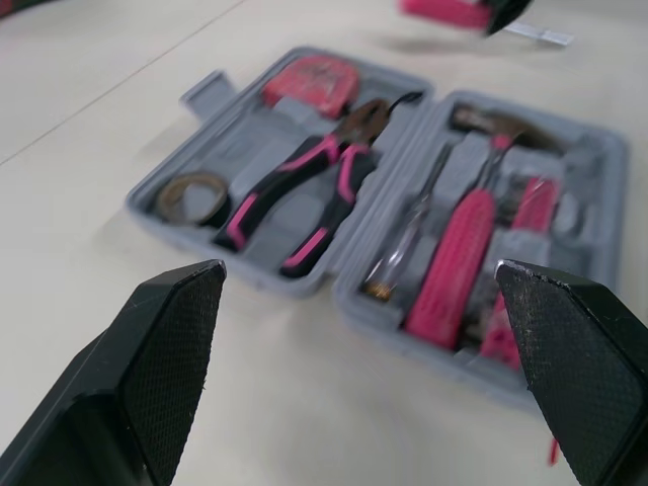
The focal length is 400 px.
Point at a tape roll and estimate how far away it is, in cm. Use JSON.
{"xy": [194, 197], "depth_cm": 23.5}
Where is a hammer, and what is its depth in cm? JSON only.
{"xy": [432, 321], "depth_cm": 18.3}
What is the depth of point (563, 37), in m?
0.368
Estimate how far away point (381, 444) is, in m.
0.165
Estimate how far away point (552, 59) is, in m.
0.347
